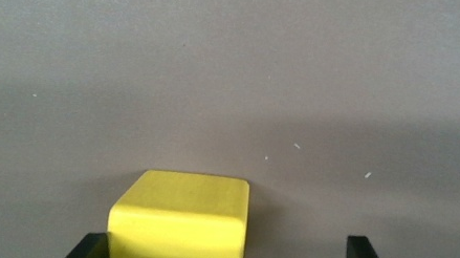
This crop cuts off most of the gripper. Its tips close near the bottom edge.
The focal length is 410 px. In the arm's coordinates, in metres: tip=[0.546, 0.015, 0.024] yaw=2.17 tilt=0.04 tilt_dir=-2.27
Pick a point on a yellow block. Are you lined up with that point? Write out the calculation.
Yellow block: pixel (177, 224)
Where the gripper would land: (231, 245)
Error right in the picture ≈ -0.018 m
Error up in the picture ≈ 0.016 m
Picture right, in the arm's axes = (cos(yaw), sin(yaw)) = (cos(2.17), sin(2.17)) = (-0.564, 0.826)
Picture up, in the arm's axes = (-sin(yaw), cos(yaw)) = (-0.826, -0.564)
Move = error right · picture right + error up · picture up = -0.018 · (-0.564, 0.826) + 0.016 · (-0.826, -0.564) = (-0.003, -0.024) m
New position = tip + move = (0.546, 0.015) + (-0.003, -0.024) = (0.543, -0.009) m
Length of the move = √((-0.003)² + (-0.024)²) = 0.024 m
Lined up (within 0.02 m)? 0.024 ≥ 0.02, so no
